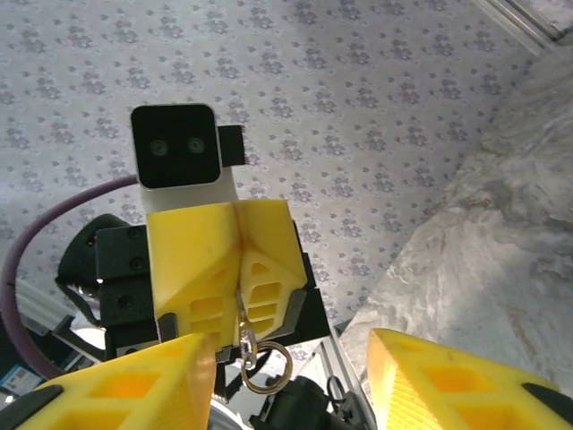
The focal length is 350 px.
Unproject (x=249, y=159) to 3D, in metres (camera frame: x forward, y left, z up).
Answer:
(0.691, 0.077, 0.109)

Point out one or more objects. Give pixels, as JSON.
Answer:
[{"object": "metal ring", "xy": [266, 365]}, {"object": "key", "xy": [240, 309]}]

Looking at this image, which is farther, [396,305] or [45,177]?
[45,177]

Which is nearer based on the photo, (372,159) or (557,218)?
(557,218)

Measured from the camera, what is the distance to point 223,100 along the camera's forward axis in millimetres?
678

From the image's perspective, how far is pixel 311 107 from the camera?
2.247ft

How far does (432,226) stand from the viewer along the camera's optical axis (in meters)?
0.643

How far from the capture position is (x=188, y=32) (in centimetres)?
66.2

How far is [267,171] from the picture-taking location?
695mm

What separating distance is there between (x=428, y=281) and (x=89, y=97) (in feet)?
2.295

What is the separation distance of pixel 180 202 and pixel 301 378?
0.371m

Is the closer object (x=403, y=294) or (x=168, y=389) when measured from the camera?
(x=168, y=389)

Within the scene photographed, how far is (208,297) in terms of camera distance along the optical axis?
4.25 inches

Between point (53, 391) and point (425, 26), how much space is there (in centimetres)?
79.3

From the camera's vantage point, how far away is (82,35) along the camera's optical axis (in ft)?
2.153

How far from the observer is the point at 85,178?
26.87 inches

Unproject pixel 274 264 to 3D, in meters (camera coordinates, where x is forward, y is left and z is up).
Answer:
(0.114, 0.005, -0.016)

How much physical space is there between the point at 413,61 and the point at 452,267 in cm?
41.2
